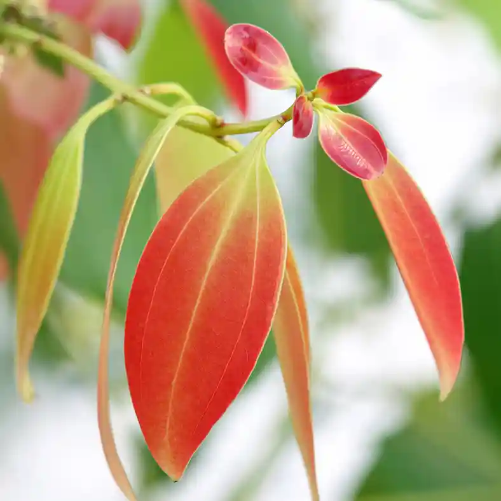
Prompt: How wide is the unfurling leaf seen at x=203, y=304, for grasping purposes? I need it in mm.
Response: 34mm

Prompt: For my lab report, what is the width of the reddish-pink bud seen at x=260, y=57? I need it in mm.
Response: 12mm

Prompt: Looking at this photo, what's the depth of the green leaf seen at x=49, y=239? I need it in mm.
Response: 248mm

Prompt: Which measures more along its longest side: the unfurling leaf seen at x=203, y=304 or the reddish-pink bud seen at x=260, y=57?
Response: the unfurling leaf

